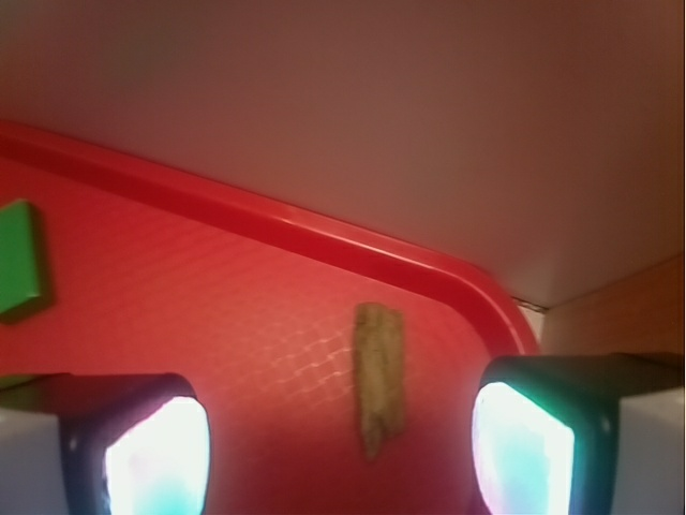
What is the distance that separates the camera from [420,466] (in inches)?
6.26

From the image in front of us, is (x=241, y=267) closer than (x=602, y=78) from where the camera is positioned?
No

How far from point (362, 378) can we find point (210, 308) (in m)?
0.085

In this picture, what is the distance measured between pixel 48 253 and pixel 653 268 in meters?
0.290

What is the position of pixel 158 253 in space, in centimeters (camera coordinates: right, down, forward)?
(-9.2, -0.5, 19.1)

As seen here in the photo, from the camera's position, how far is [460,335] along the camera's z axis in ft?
0.585

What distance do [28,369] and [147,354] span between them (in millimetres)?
64

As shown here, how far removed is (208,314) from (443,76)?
0.148 m

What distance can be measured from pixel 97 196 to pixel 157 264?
60 millimetres

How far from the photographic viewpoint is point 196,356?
6.85 inches

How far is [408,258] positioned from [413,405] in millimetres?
71

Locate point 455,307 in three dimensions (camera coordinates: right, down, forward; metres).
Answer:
(0.067, 0.023, 0.182)

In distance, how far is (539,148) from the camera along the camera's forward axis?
108 millimetres

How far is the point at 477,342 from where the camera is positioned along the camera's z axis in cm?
17.6

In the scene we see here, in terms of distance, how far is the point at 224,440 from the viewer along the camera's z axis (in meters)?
0.162

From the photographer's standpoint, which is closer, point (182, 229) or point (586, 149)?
point (586, 149)

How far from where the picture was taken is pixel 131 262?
0.189 m

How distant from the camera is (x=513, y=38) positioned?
3.31 inches

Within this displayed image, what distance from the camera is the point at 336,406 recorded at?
16.8 cm

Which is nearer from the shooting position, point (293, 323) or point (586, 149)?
point (586, 149)

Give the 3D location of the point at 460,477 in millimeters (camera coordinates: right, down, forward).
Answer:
(62, 100, 157)
